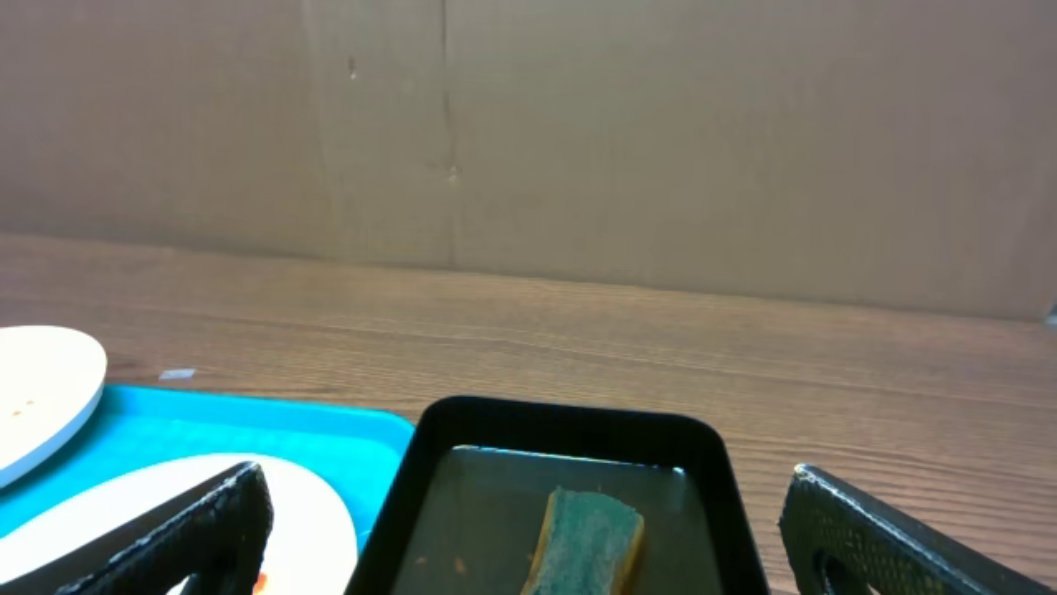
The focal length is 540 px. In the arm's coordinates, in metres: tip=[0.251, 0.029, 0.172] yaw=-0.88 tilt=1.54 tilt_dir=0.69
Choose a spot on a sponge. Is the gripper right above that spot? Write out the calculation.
Sponge: pixel (588, 544)
Where the gripper would land: below the image
Offset right in the image: about 0.037 m
Offset up in the image: about 0.116 m
Image right, in the arm's axes = (cos(yaw), sin(yaw)) = (cos(-0.88), sin(-0.88)) = (0.637, -0.771)
Image up, in the arm's axes = (-sin(yaw), cos(yaw)) = (0.771, 0.637)
Move = offset right * image right + offset up * image up = 0.037 * (0.637, -0.771) + 0.116 * (0.771, 0.637) = (0.113, 0.045) m
Target = tip + move = (0.251, 0.029) + (0.113, 0.045) = (0.364, 0.074) m
Distance to move = sqrt(0.113^2 + 0.045^2) = 0.122 m
Lined up (within 0.02 m)? 0.122 >= 0.02, so no
